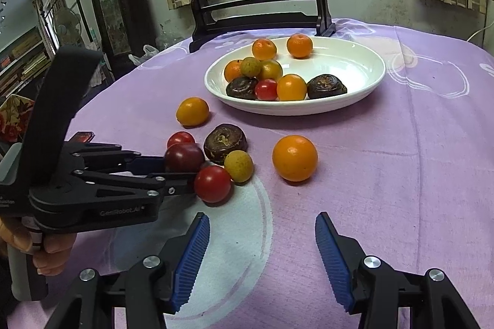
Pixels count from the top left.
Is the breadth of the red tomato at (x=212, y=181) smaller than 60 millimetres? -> yes
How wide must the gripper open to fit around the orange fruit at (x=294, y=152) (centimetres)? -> I'd say 3.6 centimetres.
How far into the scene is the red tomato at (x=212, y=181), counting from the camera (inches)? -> The camera is 7.1 inches from the red tomato at (x=212, y=181).
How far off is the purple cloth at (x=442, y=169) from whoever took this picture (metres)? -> About 0.168 metres from the camera.
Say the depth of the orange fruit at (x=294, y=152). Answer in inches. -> 7.0 inches or so.
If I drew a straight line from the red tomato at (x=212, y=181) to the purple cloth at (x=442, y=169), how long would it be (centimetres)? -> I get 20.7 centimetres.
